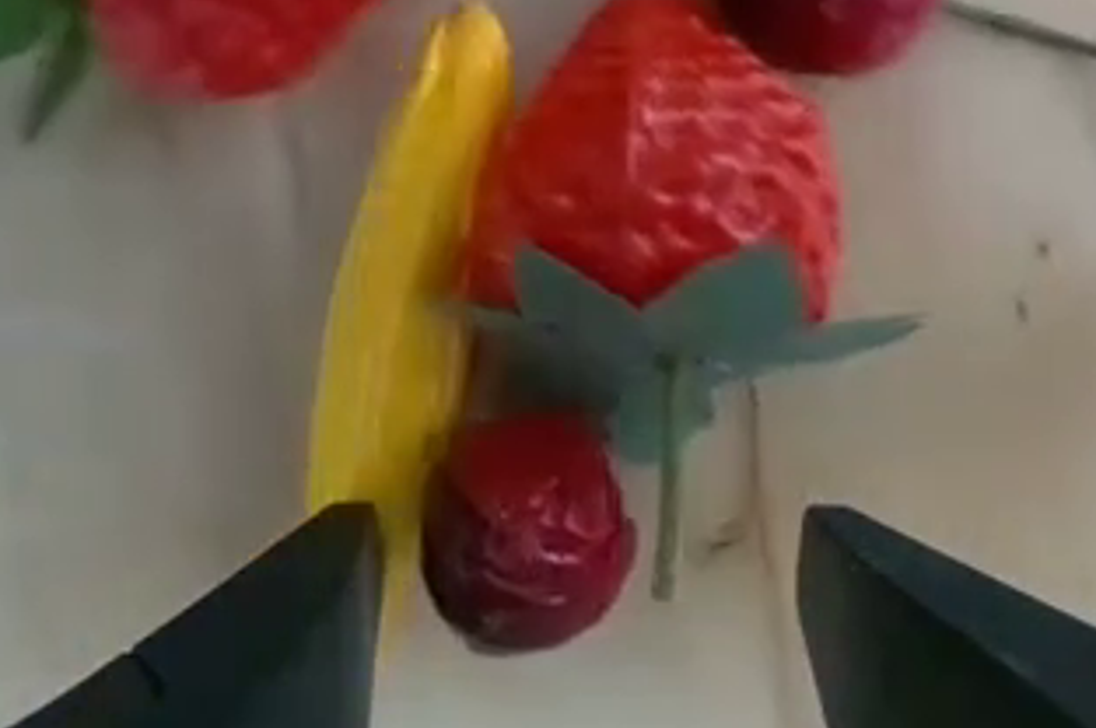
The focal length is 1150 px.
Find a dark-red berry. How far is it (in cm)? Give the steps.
Position in the image: (530, 530)
Opposite edges: (500, 418), (550, 647)
Apparent size = sqrt((550 - 500)^2 + (647 - 418)^2) = 234 px
Physical size: about 2.1 cm
Depth = focal length * physical size / apparent size = 1150 * 2.1 / 234 = 10.3 cm
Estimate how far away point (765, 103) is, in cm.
8.9
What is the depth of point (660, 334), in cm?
8.8
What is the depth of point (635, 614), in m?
0.12
